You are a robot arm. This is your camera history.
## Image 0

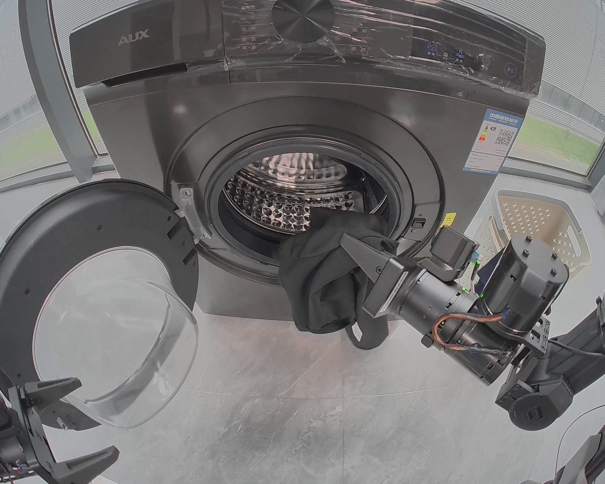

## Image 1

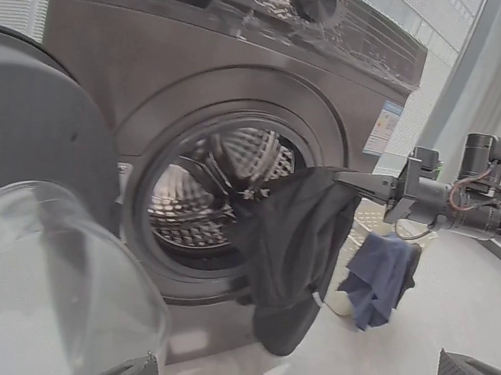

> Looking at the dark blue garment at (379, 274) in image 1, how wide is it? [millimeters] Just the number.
285
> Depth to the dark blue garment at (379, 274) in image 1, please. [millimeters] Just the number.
844
